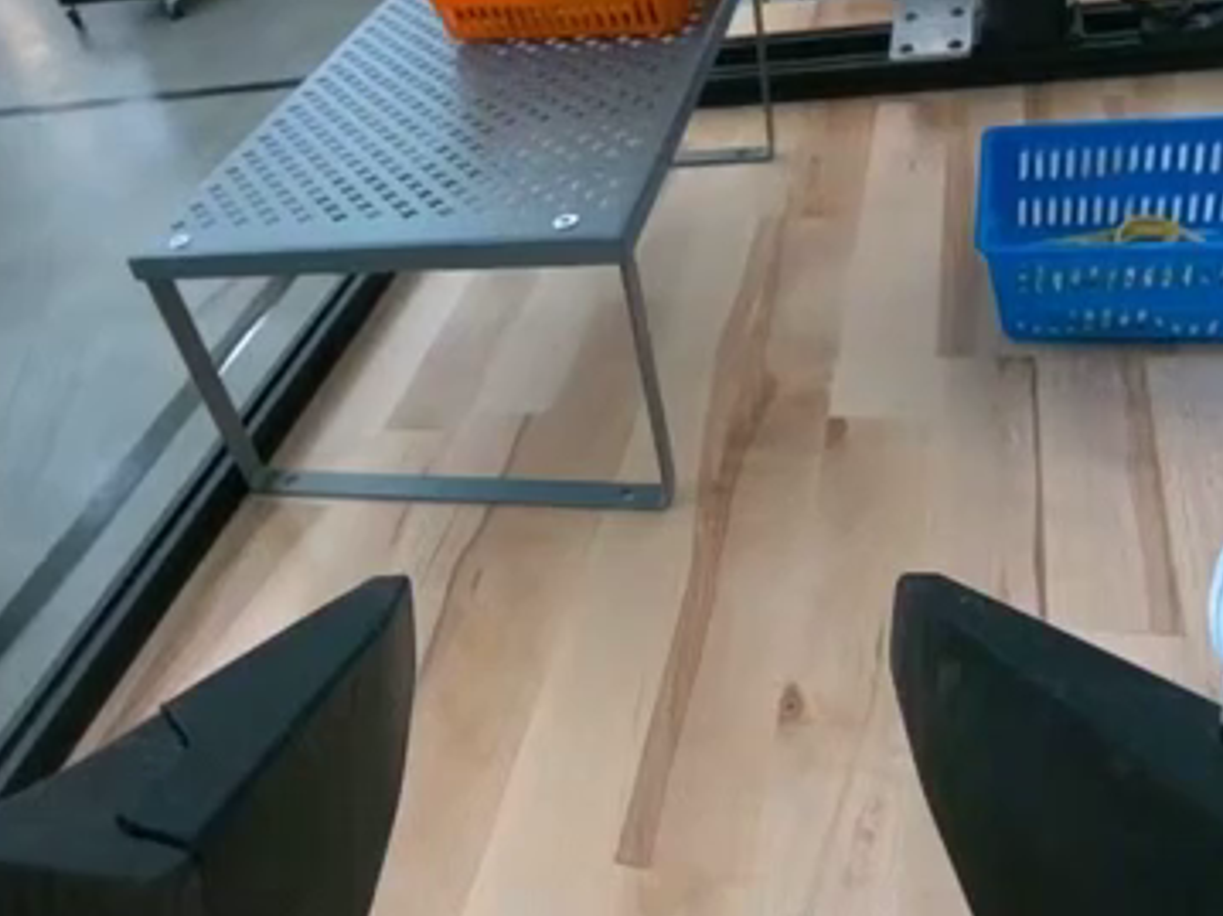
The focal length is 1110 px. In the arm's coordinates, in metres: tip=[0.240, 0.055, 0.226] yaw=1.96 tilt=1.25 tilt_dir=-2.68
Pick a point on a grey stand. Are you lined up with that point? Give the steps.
Grey stand: at (447, 158)
Where the gripper would land if it went straight down: below the picture
Gap right in the picture: about -0.084 m
Gap up in the picture: about 0.357 m
Picture right, in the arm's axes = (cos(yaw), sin(yaw)) = (cos(1.96), sin(1.96)) = (-0.379, 0.925)
Picture up, in the arm's axes = (-sin(yaw), cos(yaw)) = (-0.925, -0.379)
Move = gap right * picture right + gap up * picture up = -0.084 * (-0.379, 0.925) + 0.357 * (-0.925, -0.379) = (-0.298, -0.213) m
New position = tip + move = (0.240, 0.055) + (-0.298, -0.213) = (-0.058, -0.158) m
Distance to move = sqrt((-0.298)^2 + (-0.213)^2) = 0.366 m
Lined up (within 0.02 m)? 0.366 >= 0.02, so no
